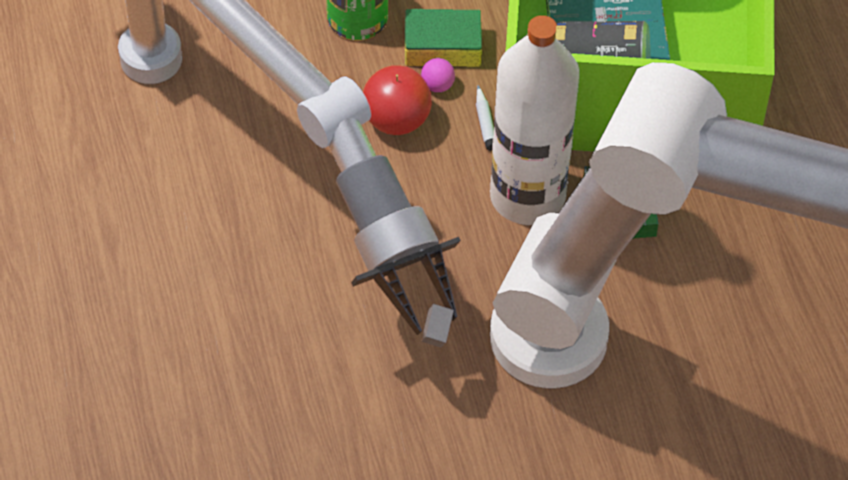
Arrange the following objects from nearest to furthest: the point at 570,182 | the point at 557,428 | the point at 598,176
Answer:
the point at 598,176, the point at 557,428, the point at 570,182

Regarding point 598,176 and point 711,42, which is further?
point 711,42

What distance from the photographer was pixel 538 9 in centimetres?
309.4

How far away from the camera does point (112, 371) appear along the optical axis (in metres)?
2.81

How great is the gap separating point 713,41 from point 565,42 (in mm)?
227

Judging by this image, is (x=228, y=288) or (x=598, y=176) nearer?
(x=598, y=176)

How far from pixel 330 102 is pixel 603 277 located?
354mm

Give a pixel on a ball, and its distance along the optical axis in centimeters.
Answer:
[438, 75], 299.5 centimeters

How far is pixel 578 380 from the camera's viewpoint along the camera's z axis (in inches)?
110.29

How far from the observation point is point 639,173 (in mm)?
2418

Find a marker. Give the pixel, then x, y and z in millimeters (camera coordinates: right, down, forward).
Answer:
[485, 120], at (72, -141, 2987)

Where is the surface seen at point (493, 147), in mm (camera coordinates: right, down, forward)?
(78, -104, 2863)

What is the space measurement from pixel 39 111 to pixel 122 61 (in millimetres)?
114

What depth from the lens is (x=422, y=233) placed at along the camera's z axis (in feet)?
8.98

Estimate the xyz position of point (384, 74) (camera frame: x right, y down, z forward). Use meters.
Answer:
(-0.046, -0.192, 2.949)

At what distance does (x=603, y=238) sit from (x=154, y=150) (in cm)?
65.1

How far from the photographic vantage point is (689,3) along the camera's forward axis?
3103 mm

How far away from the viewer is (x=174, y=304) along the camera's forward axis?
2.86 m

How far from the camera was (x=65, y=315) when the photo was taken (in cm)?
284.6
